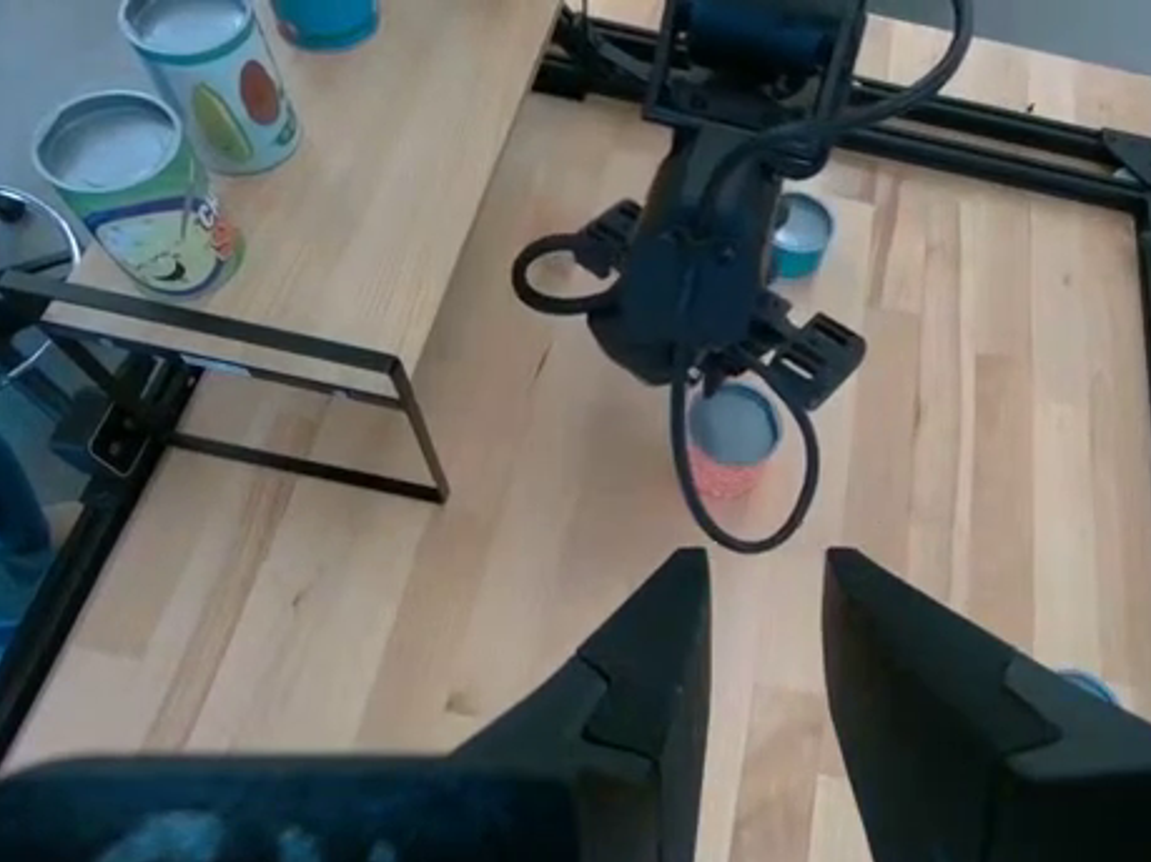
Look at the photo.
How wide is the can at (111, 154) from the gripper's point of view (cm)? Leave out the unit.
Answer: 6
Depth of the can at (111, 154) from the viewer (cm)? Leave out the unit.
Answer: 38
